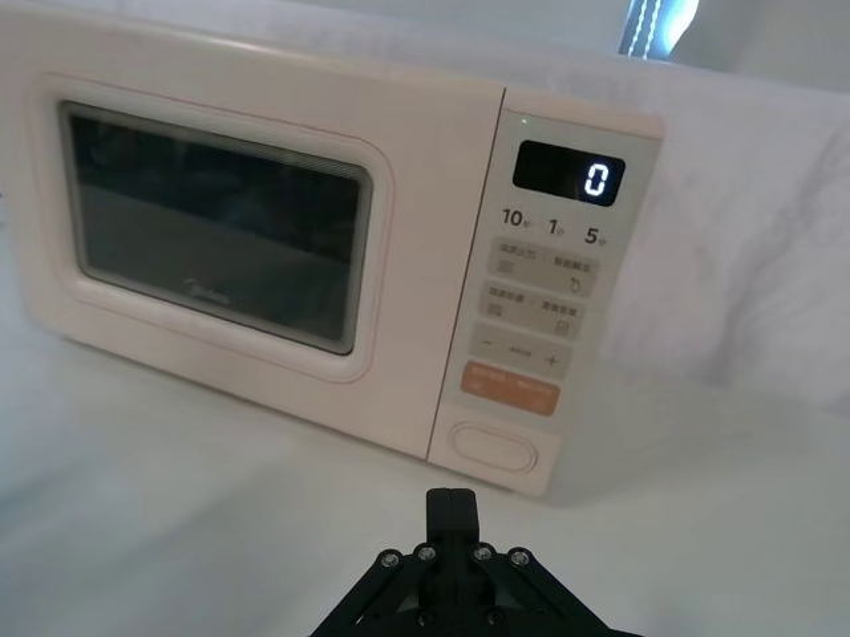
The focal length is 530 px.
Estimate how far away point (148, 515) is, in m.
0.296
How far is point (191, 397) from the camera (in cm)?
39.3
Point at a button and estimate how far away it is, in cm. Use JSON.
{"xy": [480, 443], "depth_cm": 33.7}
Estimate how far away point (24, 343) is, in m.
0.420
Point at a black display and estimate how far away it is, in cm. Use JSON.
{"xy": [559, 171], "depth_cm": 26.2}
